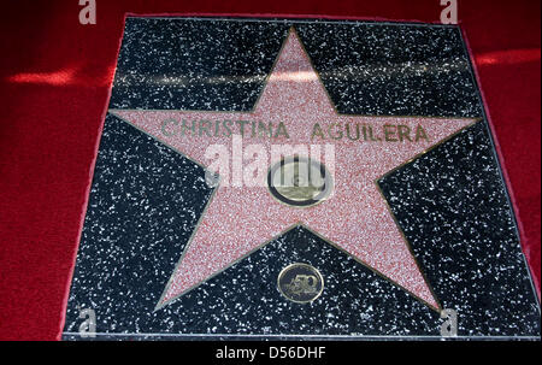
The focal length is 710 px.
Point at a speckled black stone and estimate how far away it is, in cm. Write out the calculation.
Location: (248, 289)
Edge pixels: (93, 181), (508, 206)
Span in pixels = sqrt((508 - 93)^2 + (206 - 181)^2) = 416 px
Physical span ≈ 94.8 cm
Distance = focal length * physical span / span in pixels = 710 * 94.8 / 416 = 161.8 cm
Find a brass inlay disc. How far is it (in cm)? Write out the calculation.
Location: (299, 181)
Edge pixels: (267, 177), (331, 186)
Span in pixels = sqrt((331 - 267)^2 + (186 - 177)^2) = 65 px
Physical span ≈ 14.9 cm
Distance = focal length * physical span / span in pixels = 710 * 14.9 / 65 = 162.8 cm
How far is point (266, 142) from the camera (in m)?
1.695
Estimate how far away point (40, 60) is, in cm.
188.4
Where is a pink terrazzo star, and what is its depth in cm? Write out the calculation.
Location: (327, 218)
Edge pixels: (113, 113), (467, 124)
Span in pixels = sqrt((467 - 113)^2 + (124 - 113)^2) = 354 px
Physical span ≈ 80.2 cm
Distance = focal length * physical span / span in pixels = 710 * 80.2 / 354 = 160.9 cm
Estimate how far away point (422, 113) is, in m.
1.762
